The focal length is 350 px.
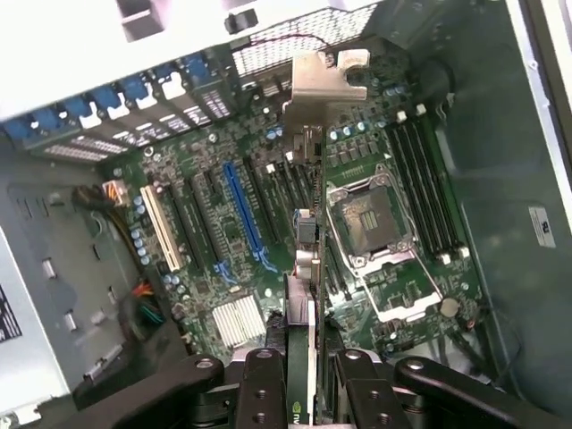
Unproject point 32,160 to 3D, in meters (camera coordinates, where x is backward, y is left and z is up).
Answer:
(-0.254, 0.184, 0.043)

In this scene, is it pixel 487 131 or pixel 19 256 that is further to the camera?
pixel 487 131

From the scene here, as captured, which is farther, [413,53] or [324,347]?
[413,53]

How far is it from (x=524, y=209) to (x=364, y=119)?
163 millimetres

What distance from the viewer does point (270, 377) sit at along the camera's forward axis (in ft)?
0.299

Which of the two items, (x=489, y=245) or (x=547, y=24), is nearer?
(x=547, y=24)

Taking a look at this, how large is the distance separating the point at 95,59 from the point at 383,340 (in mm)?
347

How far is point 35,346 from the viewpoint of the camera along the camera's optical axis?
0.210 meters

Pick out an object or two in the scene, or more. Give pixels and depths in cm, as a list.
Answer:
- gpu (302, 303): 14.3 cm
- motherboard (215, 170): 35.0 cm

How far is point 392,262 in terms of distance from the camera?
34.9 cm

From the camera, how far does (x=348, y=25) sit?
0.894ft

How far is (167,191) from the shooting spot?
34.1 centimetres

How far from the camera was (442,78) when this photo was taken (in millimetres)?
305

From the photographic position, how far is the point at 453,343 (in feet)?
1.258

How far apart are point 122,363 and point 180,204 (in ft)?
0.512

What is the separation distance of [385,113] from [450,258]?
6.25 inches

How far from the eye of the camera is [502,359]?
370 millimetres

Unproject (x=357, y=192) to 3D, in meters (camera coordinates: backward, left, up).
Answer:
(-0.354, -0.073, 0.026)
